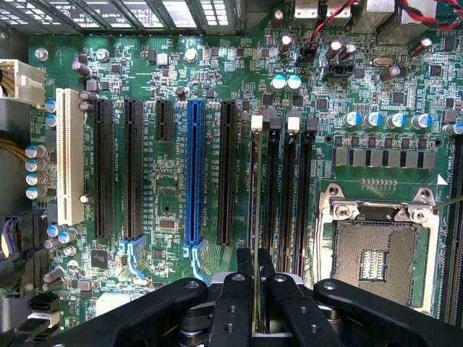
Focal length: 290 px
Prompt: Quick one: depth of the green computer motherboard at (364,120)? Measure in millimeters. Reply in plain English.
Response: The camera is separated from the green computer motherboard at (364,120) by 175 mm.

